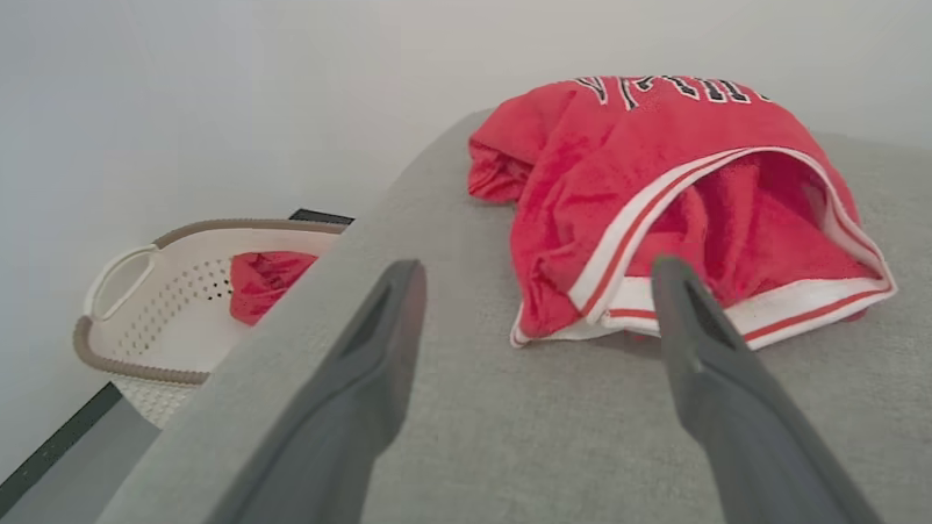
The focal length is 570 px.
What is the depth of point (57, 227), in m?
0.621
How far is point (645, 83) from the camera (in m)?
0.356
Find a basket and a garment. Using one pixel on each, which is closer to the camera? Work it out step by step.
Basket: at (166, 300), depth ≈ 71.6 cm
Garment: at (678, 208), depth ≈ 27.4 cm
Comparison: 27.4 < 71.6
Answer: garment
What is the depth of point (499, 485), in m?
0.219
